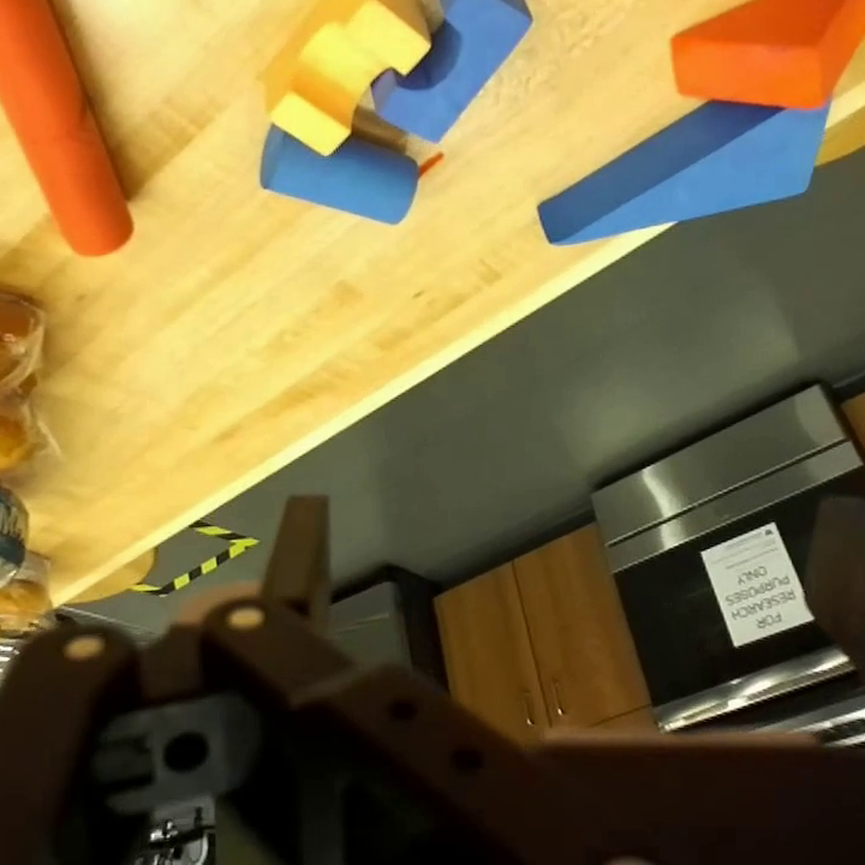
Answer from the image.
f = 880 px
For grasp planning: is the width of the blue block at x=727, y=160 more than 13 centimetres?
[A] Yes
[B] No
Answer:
[B] No
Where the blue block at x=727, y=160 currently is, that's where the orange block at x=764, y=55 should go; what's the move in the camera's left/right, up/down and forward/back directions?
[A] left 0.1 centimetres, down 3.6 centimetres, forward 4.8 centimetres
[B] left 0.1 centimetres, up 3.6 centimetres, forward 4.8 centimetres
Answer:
[A] left 0.1 centimetres, down 3.6 centimetres, forward 4.8 centimetres
